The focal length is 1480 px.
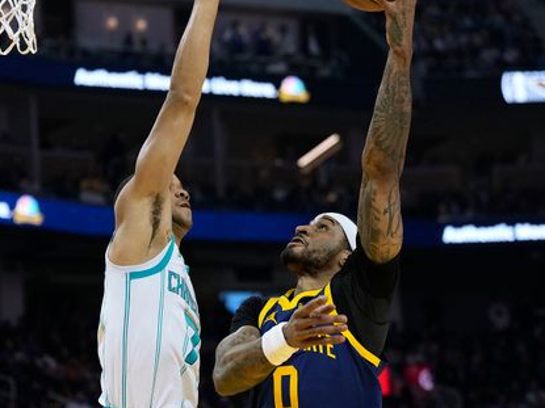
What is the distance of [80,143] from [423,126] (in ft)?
25.0

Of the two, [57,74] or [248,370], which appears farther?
[57,74]

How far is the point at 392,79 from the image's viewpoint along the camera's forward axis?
16.6ft

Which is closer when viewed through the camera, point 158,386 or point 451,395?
point 158,386

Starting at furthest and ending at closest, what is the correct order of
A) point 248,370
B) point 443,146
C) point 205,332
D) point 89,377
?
point 443,146 → point 205,332 → point 89,377 → point 248,370

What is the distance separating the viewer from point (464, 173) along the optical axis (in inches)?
1335

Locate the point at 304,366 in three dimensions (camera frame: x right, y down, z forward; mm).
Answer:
(109, 560, 5089)

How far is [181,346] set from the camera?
513cm

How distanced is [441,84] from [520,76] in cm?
157

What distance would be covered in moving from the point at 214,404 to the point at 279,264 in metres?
6.97

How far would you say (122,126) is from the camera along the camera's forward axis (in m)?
31.2

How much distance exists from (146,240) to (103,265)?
82.6 ft

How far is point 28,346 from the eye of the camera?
24.5 meters

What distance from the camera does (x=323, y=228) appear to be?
5358mm

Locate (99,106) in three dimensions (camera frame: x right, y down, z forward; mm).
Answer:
(-3521, -1973, 30144)

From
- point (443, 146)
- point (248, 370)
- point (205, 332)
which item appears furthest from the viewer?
point (443, 146)

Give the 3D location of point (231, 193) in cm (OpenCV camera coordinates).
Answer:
(-79, -20, 2876)

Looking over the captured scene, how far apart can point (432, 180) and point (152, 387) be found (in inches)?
1122

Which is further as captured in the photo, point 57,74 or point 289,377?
point 57,74

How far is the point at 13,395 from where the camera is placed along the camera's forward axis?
22.8m

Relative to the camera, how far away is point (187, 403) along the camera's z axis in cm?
517

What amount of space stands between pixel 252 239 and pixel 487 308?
7866 millimetres

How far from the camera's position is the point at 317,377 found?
16.6 ft
